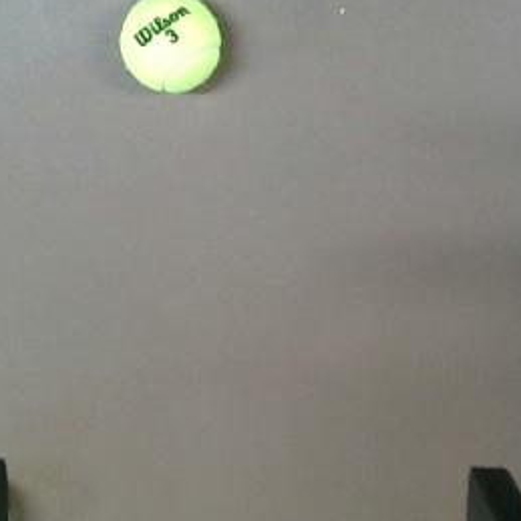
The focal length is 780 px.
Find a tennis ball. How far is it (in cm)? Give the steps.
Position in the image: (171, 41)
Endpoints: (119, 42), (220, 42)
Size in the image = 220 - 119 = 101 px
Real size: about 6.8 cm
Distance from the camera = focal length * real size / size in the image = 780 * 6.8 / 101 = 52.5 cm
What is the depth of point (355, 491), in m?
0.645
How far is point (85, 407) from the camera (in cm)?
63.5
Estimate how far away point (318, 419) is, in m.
0.633
